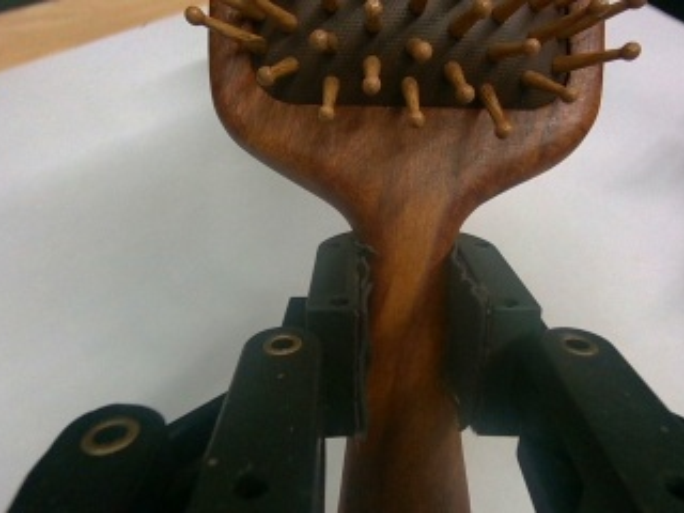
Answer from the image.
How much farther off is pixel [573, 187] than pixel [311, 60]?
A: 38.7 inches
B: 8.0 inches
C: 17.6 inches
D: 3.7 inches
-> B
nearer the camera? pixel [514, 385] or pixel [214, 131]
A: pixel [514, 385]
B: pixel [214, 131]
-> A
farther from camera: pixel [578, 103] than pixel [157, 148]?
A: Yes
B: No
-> B
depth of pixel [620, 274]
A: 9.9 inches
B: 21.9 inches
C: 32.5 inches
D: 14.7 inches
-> A
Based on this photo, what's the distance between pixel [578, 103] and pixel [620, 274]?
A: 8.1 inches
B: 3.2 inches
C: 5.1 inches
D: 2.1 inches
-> A
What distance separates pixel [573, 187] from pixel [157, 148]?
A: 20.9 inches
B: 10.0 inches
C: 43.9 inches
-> B
